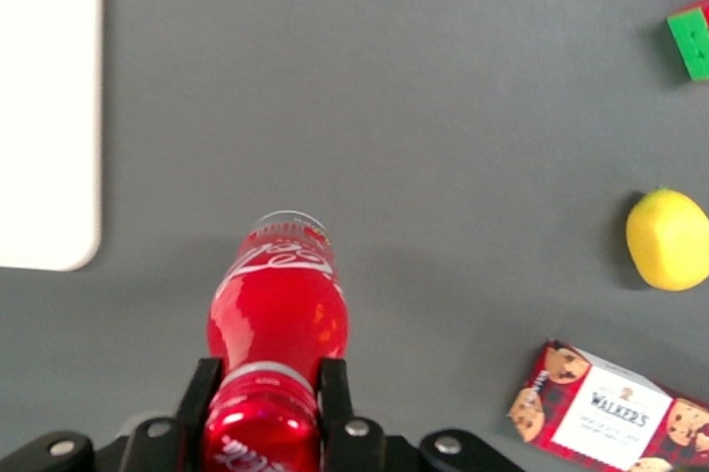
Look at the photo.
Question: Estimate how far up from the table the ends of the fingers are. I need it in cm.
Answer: The drop is 29.4 centimetres.

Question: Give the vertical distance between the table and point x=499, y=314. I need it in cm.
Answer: Its height is 0.0 centimetres.

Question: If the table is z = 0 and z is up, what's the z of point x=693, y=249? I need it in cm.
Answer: It's 4.9 centimetres up.

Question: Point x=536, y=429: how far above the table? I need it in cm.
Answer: It's 3.8 centimetres up.

